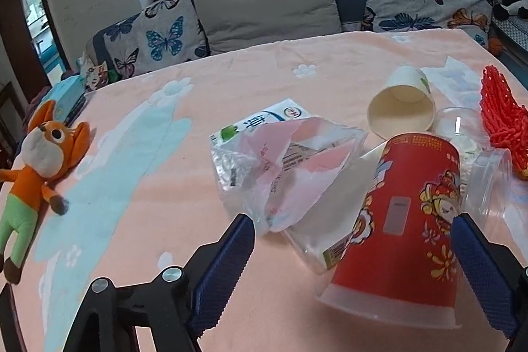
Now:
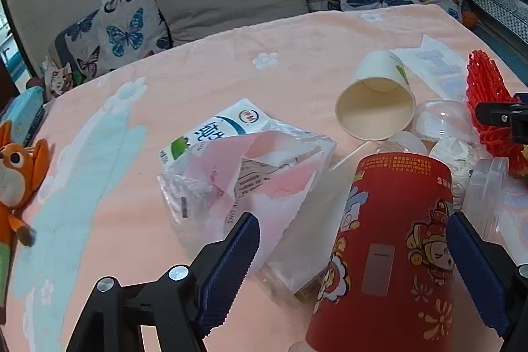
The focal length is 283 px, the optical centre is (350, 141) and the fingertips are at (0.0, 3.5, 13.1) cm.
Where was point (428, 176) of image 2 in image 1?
[439, 151]
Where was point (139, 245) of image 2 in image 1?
[178, 216]
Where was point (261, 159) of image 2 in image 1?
[304, 143]
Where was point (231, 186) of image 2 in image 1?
[279, 158]
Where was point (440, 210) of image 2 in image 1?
[448, 177]
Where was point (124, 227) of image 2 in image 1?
[165, 200]
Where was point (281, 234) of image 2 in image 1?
[316, 199]
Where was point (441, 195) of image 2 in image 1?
[449, 167]
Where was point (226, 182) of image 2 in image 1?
[275, 155]
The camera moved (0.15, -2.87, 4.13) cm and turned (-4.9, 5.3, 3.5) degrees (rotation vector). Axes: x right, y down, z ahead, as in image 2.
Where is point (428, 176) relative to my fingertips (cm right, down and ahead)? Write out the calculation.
Match in image 1: (439, 151)
Lens distortion: small
Corrected for the turn = (439, 151) rotated by (4.9, -5.3, -3.5) degrees = (411, 122)
Shift in y = 122 - 176 = -54 px
Pixels from centre = 122 - 141 = -19 px
Depth = (focal length * move down - pixels from centre * move ahead) / shift = (283 * (-2.87) - (-19) * 4.13) / (-54) = (-812.21 - (-78.47)) / (-54) = -733.74 / (-54) = 13.6 cm
Right of the camera: about 3.9 cm
Down from the camera: about 1.8 cm
Offset = (right, down, depth) - fingertips = (3.9, 1.8, 13.6) - (0.0, 3.5, 13.1) = (3.9, -1.7, 0.5) cm
Between the fingers? maybe
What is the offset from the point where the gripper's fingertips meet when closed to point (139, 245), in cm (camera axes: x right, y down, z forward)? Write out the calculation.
Match in image 1: (178, 216)
Lens distortion: too large to triangulate
Depth by eye: about 20.0 cm
Right of the camera: about -20.2 cm
Down from the camera: about 9.9 cm
Offset = (right, down, depth) - fingertips = (-20.2, 9.9, 20.0) - (0.0, 3.5, 13.1) = (-20.2, 6.4, 6.9) cm
Between the fingers? no
